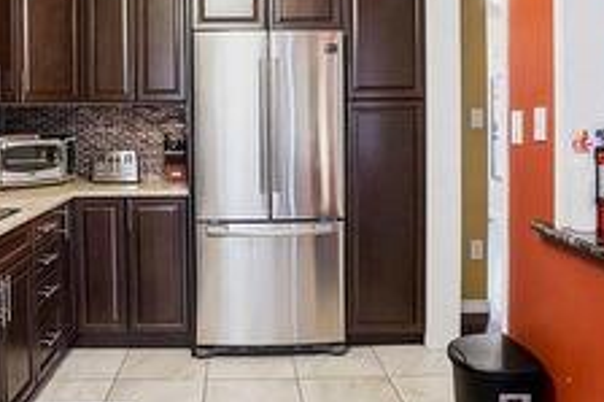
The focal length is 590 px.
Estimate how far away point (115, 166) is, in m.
3.84
